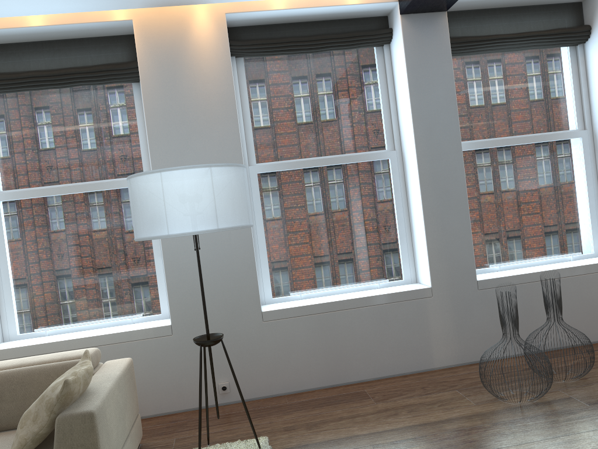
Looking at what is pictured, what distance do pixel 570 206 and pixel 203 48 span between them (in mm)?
3520

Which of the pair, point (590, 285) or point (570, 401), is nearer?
point (570, 401)

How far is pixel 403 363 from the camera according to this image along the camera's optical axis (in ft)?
13.8

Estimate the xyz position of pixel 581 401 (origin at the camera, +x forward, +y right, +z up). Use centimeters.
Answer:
(330, 180, -113)

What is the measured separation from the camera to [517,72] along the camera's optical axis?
4.71 m

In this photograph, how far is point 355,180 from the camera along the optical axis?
14.7 ft

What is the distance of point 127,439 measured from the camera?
3.04 metres

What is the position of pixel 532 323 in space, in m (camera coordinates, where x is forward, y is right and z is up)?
(4.34, 1.96, -0.83)

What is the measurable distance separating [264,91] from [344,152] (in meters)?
0.85

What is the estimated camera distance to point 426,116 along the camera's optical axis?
4212 millimetres

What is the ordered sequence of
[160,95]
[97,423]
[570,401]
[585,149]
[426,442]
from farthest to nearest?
[585,149] → [160,95] → [570,401] → [426,442] → [97,423]

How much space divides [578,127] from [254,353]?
3.56 meters

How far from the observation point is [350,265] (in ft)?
14.7

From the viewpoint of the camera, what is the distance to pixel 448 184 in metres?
4.24

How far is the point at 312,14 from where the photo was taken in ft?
13.8

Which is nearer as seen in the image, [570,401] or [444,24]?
[570,401]

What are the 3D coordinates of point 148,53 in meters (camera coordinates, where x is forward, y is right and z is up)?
(3.92, -1.14, 1.29)

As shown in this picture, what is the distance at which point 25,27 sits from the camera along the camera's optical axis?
3.81m

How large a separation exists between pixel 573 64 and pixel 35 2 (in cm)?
448

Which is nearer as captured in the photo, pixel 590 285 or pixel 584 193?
pixel 590 285

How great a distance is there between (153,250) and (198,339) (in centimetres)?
135

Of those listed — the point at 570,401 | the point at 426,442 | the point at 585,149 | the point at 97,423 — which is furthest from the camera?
the point at 585,149

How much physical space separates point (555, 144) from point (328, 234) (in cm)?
226
